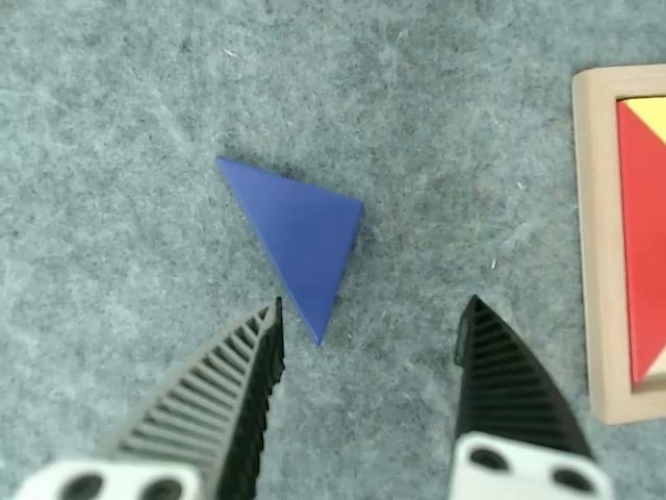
What's the distance from my viewpoint to the blue triangle near x=297, y=229 (millimeters)?
146
The spot at x=226, y=391 and the tray near x=591, y=208: which of them is farther from the lens?
tray near x=591, y=208
How far away from the viewer does the grey carpet near x=125, y=94 sit (millimeters)?
149
